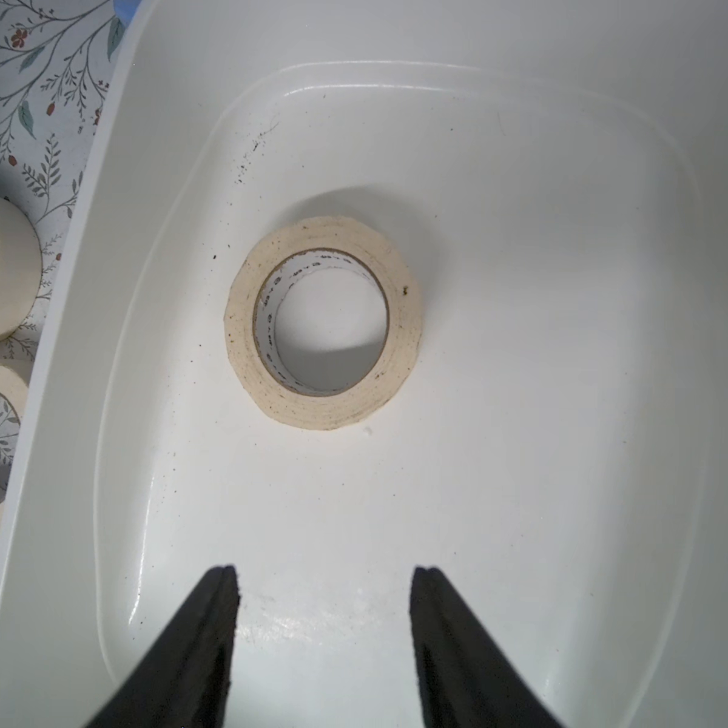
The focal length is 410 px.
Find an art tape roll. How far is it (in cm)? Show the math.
Position in the image: (318, 244)
Edge pixels: (268, 235), (376, 409)
Apparent size = √((376 - 268)² + (409 - 235)²) = 205 px
Physical size ≈ 11.8 cm
Depth = focal length · physical size / apparent size = 410 · 11.8 / 205 = 23.6 cm
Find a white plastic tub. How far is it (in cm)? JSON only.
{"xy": [614, 170], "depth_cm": 24.9}
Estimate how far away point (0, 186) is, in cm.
34.0
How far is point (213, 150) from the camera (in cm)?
29.6
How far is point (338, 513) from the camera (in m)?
0.267
